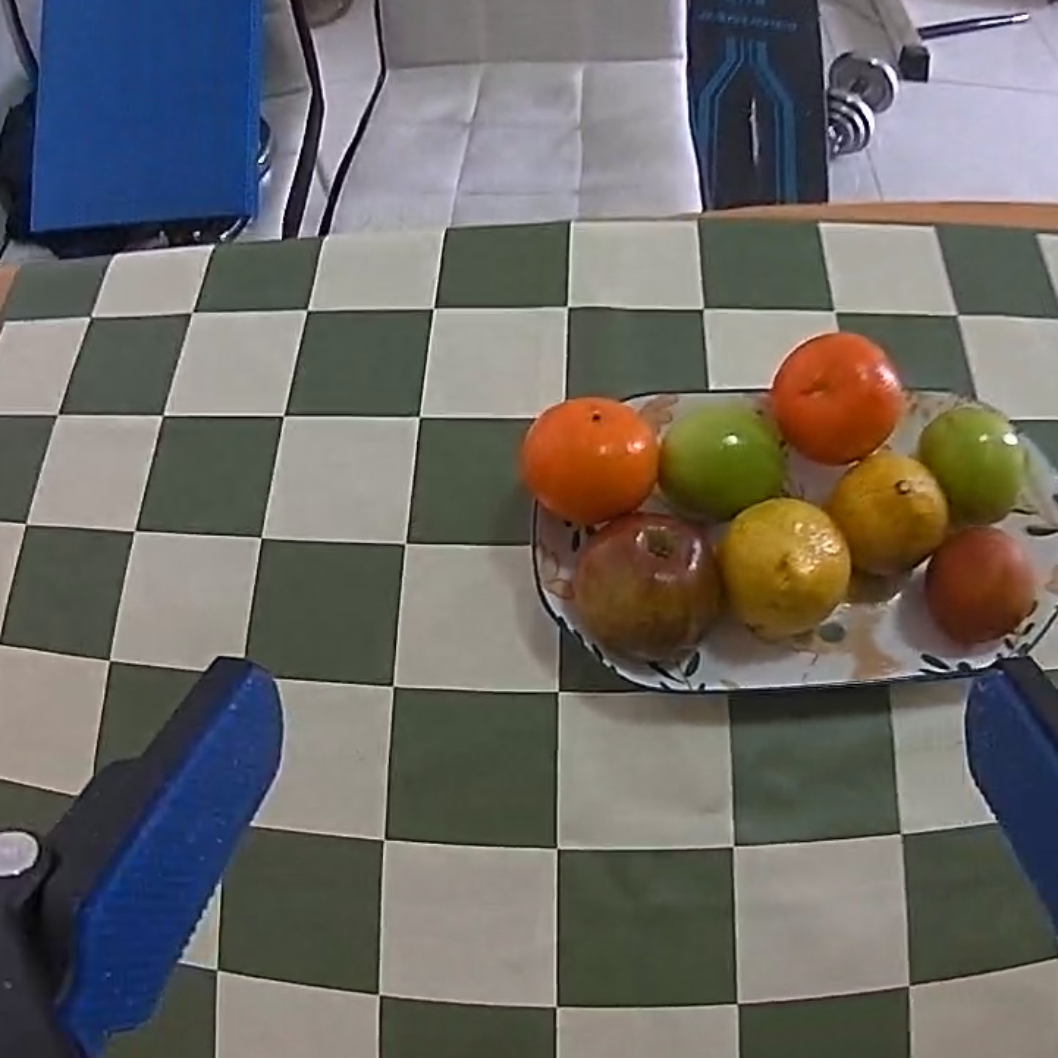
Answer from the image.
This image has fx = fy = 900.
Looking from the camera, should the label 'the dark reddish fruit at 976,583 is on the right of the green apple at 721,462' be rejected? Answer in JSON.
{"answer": "no"}
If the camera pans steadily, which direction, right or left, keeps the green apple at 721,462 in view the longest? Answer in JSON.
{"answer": "right"}
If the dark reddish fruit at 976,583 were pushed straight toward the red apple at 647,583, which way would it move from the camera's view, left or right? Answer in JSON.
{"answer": "left"}
